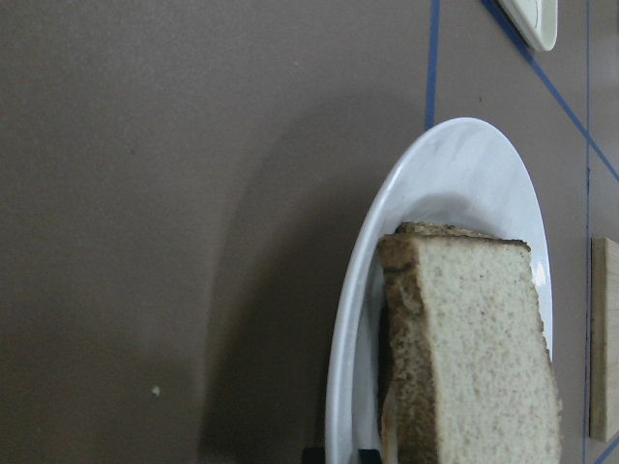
**Between pixel x=110, y=430 and pixel x=210, y=31, what's the distance?
[A] 12.1 cm
[B] 6.0 cm**
[A]

**Do you think pixel x=554, y=30 or pixel x=590, y=50 is closer to the camera?
[A] pixel x=590, y=50
[B] pixel x=554, y=30**
[B]

**Pixel x=546, y=164 — depth?
[A] 41.6 cm
[B] 28.8 cm
[C] 19.9 cm
[D] 13.8 cm**
[A]

**Give me the range from the camera to pixel x=210, y=31.
[A] 28.1 cm
[B] 3.7 cm
[C] 14.3 cm
[D] 7.3 cm**
[C]

**Estimate depth: pixel x=75, y=280.
[A] 28.9 cm
[B] 11.2 cm
[C] 18.0 cm**
[B]

